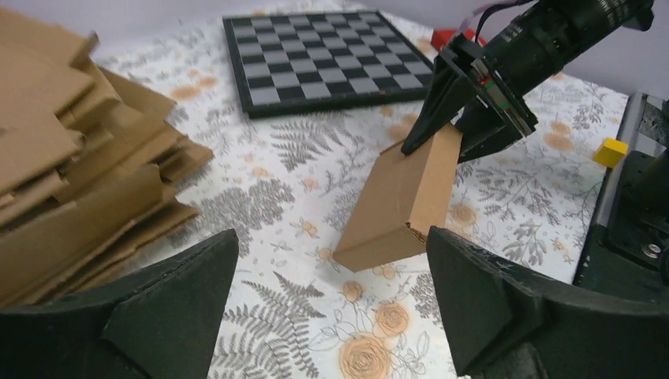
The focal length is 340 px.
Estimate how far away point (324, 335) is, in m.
0.266
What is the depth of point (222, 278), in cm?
13.0
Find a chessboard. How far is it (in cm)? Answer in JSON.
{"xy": [319, 62], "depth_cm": 52.9}
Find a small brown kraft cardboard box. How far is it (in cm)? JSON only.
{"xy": [405, 195], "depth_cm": 24.7}
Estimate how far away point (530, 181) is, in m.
0.407
